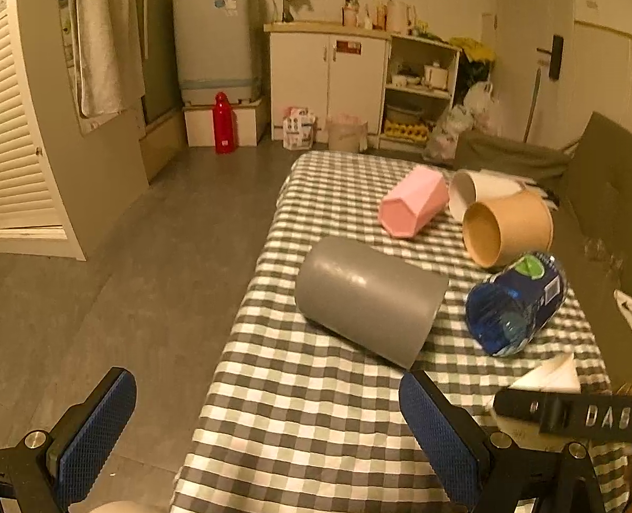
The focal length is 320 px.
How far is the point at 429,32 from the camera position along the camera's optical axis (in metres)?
1.790

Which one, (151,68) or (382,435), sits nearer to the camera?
(382,435)

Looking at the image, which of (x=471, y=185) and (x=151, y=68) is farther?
(x=151, y=68)

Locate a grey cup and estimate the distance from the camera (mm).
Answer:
(370, 297), 207 mm

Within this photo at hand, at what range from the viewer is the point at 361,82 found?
177.0cm

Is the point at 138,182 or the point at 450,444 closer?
the point at 450,444

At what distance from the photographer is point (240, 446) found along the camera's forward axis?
0.561ft

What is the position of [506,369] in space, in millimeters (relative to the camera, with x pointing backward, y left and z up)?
(-232, -169, -91)

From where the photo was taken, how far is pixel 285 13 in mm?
1749

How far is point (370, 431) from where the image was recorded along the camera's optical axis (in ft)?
0.615

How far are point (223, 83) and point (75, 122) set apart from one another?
1055 mm

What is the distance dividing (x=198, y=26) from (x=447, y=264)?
6.248 ft

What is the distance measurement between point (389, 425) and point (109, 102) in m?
1.328

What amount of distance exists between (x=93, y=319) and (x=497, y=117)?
2.377 m

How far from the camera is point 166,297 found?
36.41 inches

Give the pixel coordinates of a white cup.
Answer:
(476, 189)

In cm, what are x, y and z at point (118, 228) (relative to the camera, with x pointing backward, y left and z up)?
(-118.7, 83.1, 13.5)

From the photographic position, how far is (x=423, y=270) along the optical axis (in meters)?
0.218

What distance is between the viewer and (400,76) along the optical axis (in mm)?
1867
